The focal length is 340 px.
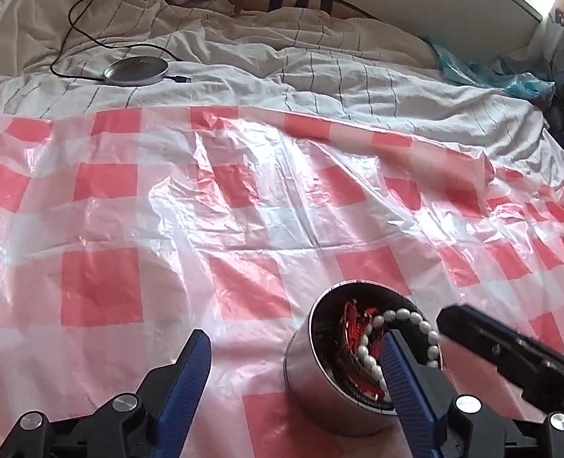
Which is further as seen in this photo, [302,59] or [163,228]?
[302,59]

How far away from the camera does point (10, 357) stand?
0.148 meters

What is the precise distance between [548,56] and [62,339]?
1.496 m

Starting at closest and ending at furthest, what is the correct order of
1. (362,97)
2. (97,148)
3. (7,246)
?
(7,246) → (97,148) → (362,97)

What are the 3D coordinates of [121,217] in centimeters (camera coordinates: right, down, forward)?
(-12.3, -1.0, 24.2)

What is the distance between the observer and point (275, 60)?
58.6 cm

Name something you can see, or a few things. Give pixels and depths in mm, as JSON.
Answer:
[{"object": "checked sheet", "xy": [102, 250], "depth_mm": 218}, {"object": "tin", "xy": [324, 401], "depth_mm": 178}]

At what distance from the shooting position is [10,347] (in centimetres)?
15.2

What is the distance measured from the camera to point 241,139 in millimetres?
362

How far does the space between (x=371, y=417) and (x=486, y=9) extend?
1.307 m

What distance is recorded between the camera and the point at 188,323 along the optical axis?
206mm

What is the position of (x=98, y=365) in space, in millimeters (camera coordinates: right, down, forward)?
(-113, 81, 174)

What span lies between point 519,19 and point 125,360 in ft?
4.894

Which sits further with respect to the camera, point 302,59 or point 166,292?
point 302,59

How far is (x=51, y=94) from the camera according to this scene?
368 millimetres

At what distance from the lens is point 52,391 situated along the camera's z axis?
0.498 ft

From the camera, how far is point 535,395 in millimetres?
99

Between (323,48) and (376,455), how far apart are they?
72.9 cm
